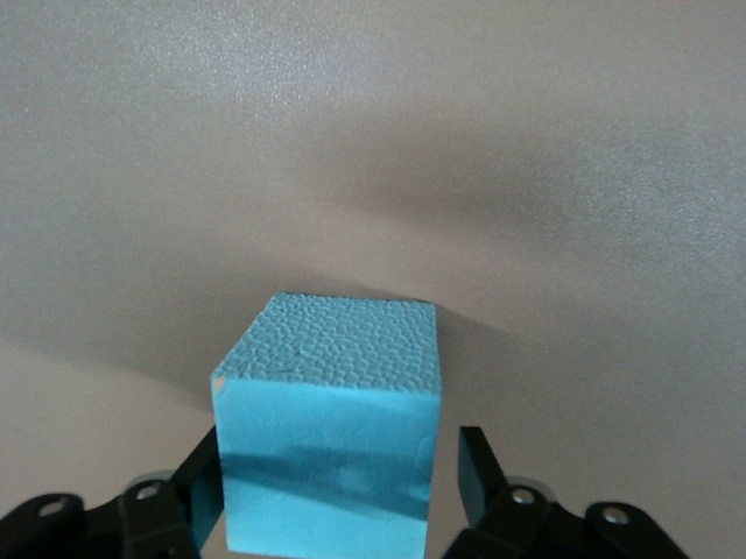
I want to touch the light blue block at (331, 397). How should I move, in my own frame? I need it in mm.
Answer:
left by 1 millimetre, up by 38 millimetres, back by 47 millimetres
